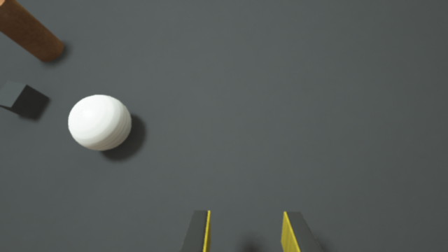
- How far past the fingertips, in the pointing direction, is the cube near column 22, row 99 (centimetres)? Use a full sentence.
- Depth-wise, along the approach, the cube near column 22, row 99 lies in front of the fingers by 12.8 cm.
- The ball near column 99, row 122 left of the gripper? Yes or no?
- yes
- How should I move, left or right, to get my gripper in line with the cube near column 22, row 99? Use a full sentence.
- To bring the tool in line with the cube near column 22, row 99, nudge it left.
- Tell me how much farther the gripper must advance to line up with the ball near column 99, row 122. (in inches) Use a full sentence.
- Ignoring sideways offset, the ball near column 99, row 122 is ahead of the fingertips along the gripper's pointing direction by 2.9 in.
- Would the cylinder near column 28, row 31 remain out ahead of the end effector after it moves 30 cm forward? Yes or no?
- no
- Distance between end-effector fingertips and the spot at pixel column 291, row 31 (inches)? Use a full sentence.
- The gap from the gripper tips to the spot at pixel column 291, row 31 is around 8.0 in.
